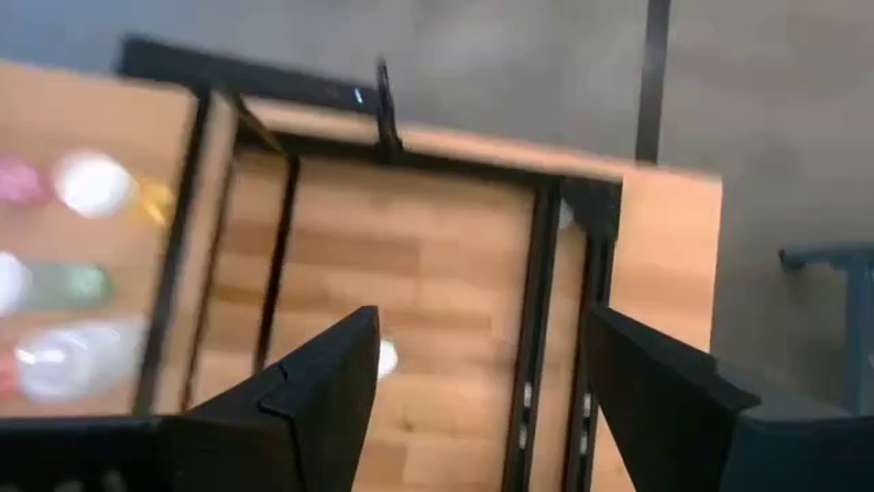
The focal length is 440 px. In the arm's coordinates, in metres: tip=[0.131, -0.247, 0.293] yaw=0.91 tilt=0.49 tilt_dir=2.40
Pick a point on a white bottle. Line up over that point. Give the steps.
White bottle: at (77, 357)
Where the gripper would land: (443, 308)
Offset right in the image: about -0.184 m
Offset up in the image: about -0.023 m
Image right, in the arm's axes = (cos(yaw), sin(yaw)) = (cos(0.91), sin(0.91)) = (0.614, 0.790)
Image up, in the arm's axes = (-sin(yaw), cos(yaw)) = (-0.790, 0.614)
Move = offset right * image right + offset up * image up = -0.184 * (0.614, 0.790) + (-0.023) * (-0.790, 0.614) = (-0.095, -0.159) m
New position = tip + move = (0.131, -0.247) + (-0.095, -0.159) = (0.036, -0.406) m
Distance to move = sqrt((-0.095)^2 + (-0.159)^2) = 0.185 m
Lined up before moving (within 0.02 m)? 0.185 >= 0.02, so no
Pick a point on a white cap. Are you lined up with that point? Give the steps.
White cap: at (92, 179)
Where the gripper would land: (443, 308)
Offset right in the image: about -0.192 m
Offset up in the image: about 0.067 m
Image right, in the arm's axes = (cos(yaw), sin(yaw)) = (cos(0.91), sin(0.91)) = (0.614, 0.790)
Image up, in the arm's axes = (-sin(yaw), cos(yaw)) = (-0.790, 0.614)
Move = offset right * image right + offset up * image up = -0.192 * (0.614, 0.790) + 0.067 * (-0.790, 0.614) = (-0.171, -0.111) m
New position = tip + move = (0.131, -0.247) + (-0.171, -0.111) = (-0.040, -0.358) m
Distance to move = sqrt((-0.171)^2 + (-0.111)^2) = 0.204 m
Lined up (within 0.02 m)? 0.204 >= 0.02, so no
